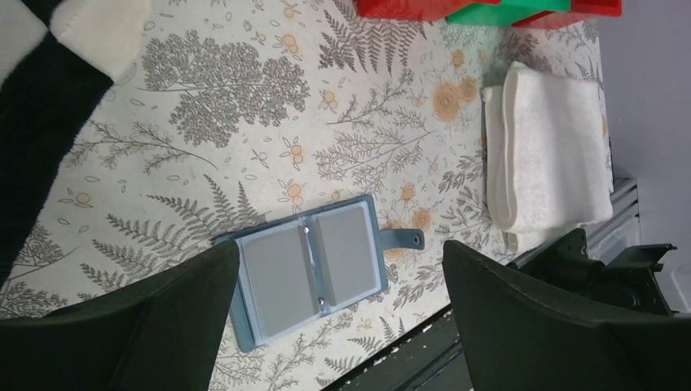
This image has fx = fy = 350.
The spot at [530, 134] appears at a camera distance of 417 millimetres.
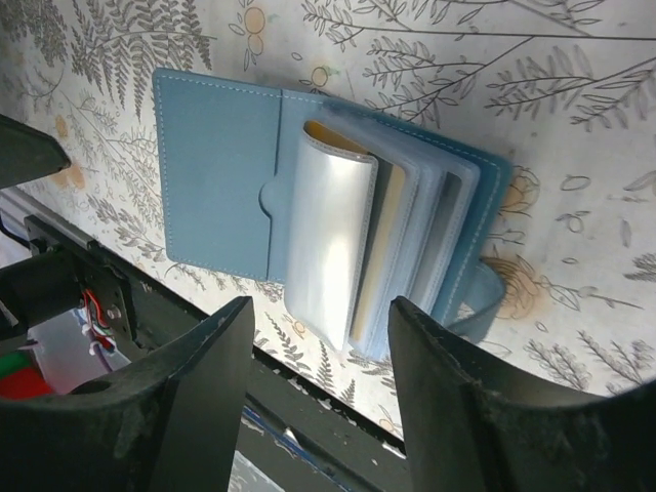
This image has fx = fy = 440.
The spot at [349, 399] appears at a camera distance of 257 millimetres.
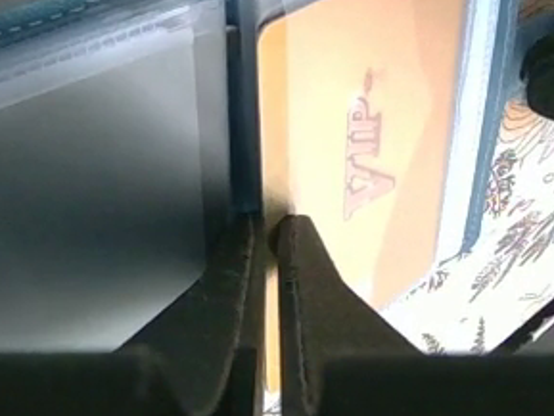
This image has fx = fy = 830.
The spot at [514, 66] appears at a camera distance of 192 millimetres.
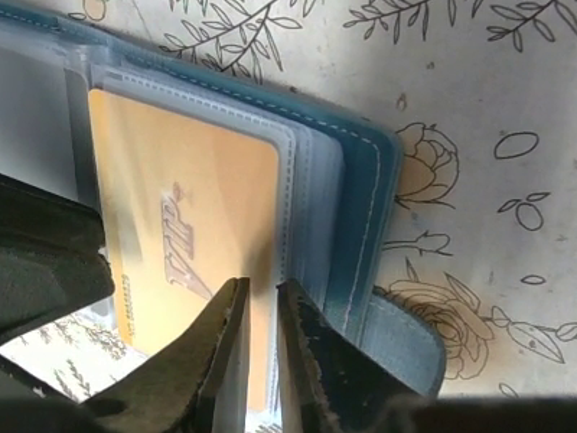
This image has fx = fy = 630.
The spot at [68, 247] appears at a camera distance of 157 millimetres.
